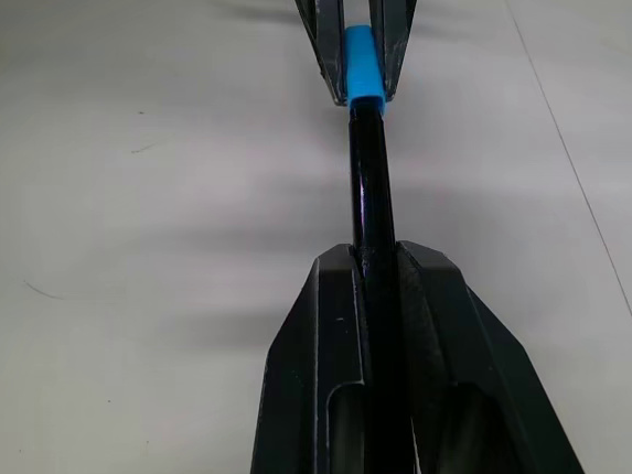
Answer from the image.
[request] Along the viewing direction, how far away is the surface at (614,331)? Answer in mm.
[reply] Maybe 243 mm.
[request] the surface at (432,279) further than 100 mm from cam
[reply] no
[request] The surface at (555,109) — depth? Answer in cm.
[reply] 31.6 cm.
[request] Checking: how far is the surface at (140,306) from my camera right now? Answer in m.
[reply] Looks like 0.168 m.
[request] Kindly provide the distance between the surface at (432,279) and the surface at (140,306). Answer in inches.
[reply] I'd say 5.2 in.
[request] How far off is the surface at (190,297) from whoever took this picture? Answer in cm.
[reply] It's 17.4 cm away.
